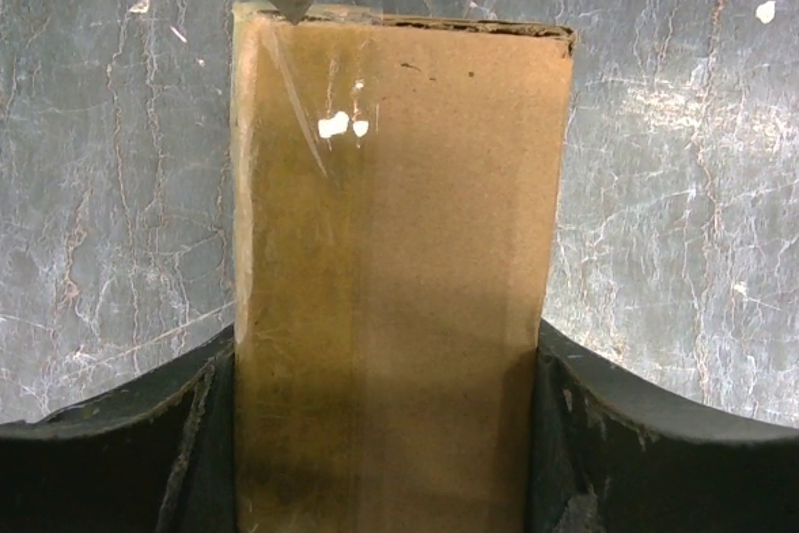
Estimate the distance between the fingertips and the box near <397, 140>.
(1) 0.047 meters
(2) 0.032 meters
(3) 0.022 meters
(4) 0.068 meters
(4) 0.068 meters

